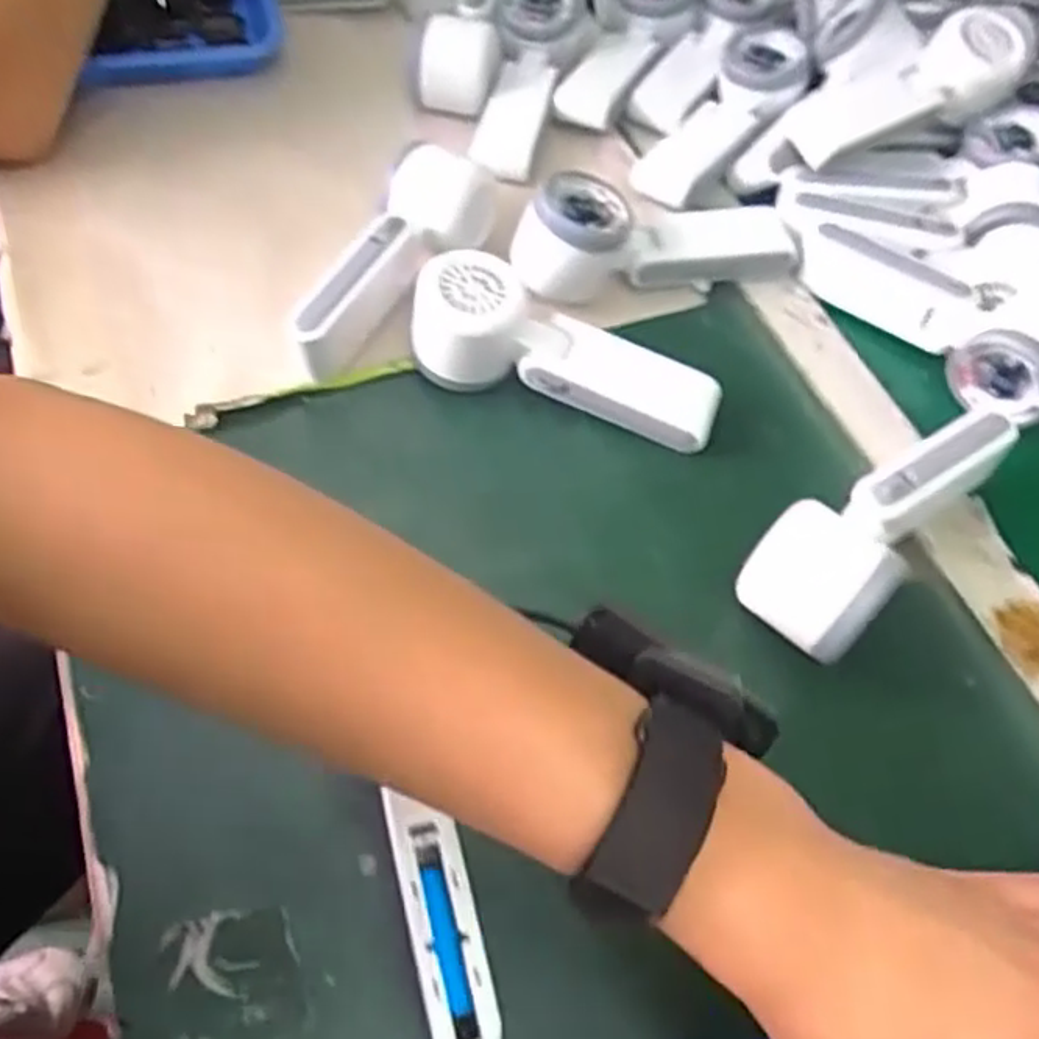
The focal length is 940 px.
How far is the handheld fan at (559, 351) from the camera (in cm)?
50.6
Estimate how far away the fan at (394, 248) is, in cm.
53.5
